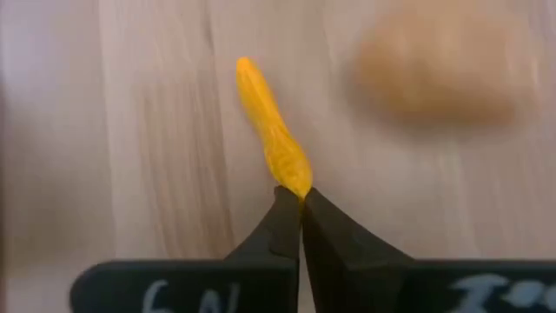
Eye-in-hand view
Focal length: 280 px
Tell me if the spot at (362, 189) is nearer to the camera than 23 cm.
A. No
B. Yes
B
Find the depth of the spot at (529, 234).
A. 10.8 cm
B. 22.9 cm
A
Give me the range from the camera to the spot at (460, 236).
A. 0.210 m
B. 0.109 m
B
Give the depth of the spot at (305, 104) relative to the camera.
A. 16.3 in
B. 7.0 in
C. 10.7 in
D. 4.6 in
D
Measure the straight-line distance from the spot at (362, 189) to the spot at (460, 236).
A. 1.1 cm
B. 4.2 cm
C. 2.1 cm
B
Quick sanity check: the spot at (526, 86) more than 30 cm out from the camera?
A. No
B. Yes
A
